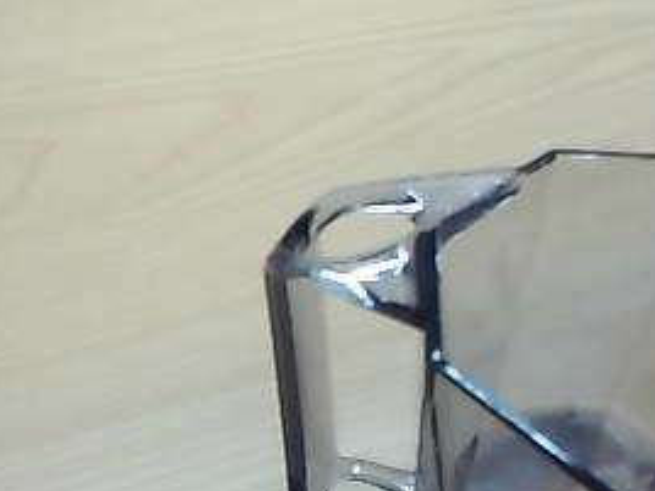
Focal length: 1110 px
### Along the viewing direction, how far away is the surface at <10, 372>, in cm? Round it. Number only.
29

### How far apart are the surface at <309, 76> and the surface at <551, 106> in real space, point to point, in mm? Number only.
90

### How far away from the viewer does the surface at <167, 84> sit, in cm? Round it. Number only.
41

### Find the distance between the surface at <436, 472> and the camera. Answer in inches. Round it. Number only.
7

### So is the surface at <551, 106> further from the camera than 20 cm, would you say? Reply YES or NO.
YES

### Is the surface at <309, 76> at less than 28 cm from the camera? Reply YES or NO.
NO

